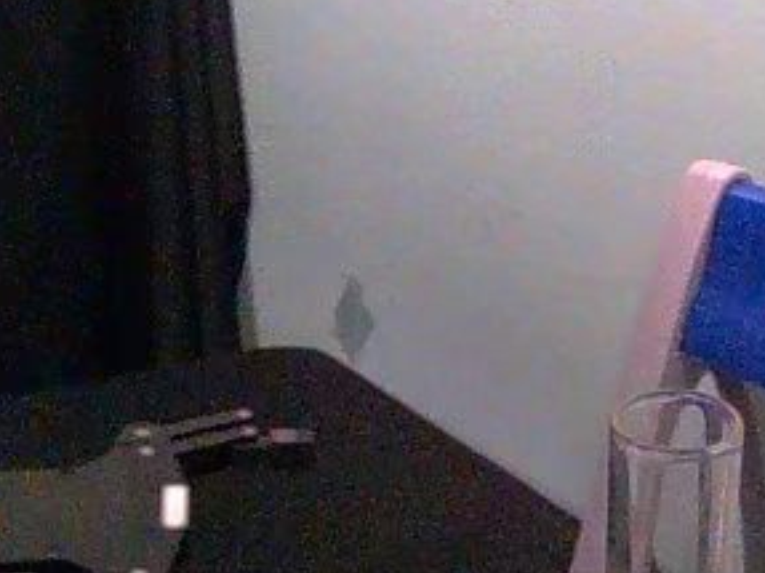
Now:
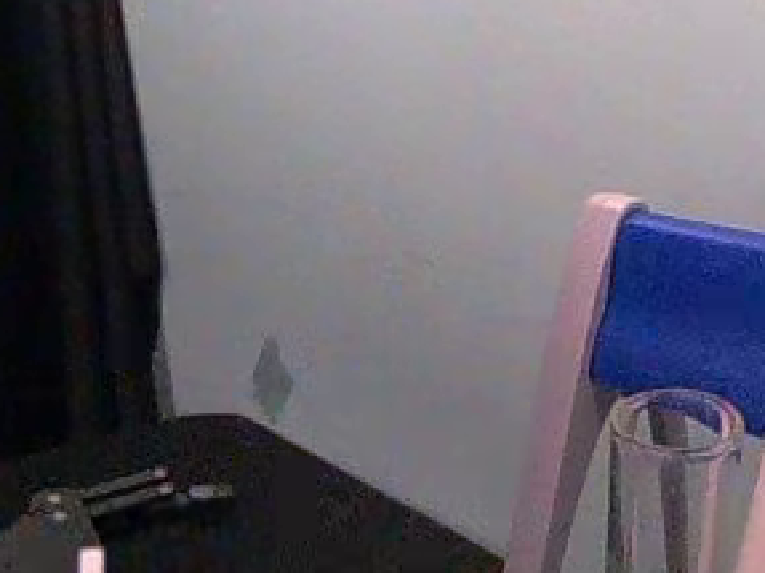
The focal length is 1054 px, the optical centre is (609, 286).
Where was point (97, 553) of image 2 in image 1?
[181, 490]
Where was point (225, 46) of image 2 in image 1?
out of view
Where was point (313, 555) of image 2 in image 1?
[386, 500]
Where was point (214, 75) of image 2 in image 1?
[310, 15]
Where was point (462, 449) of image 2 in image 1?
[538, 405]
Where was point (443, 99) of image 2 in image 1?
[540, 52]
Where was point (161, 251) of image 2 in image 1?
[250, 187]
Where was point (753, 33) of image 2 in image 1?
out of view
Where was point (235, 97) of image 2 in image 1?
[331, 37]
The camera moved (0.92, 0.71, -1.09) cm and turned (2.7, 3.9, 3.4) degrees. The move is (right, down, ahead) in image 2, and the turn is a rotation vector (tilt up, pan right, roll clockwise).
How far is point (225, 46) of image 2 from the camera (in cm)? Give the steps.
Same point in image 1: out of view, so can't triangulate
Depth by eye ≈ 82.3 cm
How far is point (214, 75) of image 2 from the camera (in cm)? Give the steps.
Same point in image 1: (310, 15)
Lens distortion: small
With the camera's turn undone = (310, 15) rotated by (-2.7, -3.9, -3.4) degrees = (220, 82)
Disparity in y = 82 − 75 = 7 px, too small to triangulate
Depth by eye ≈ 84.5 cm
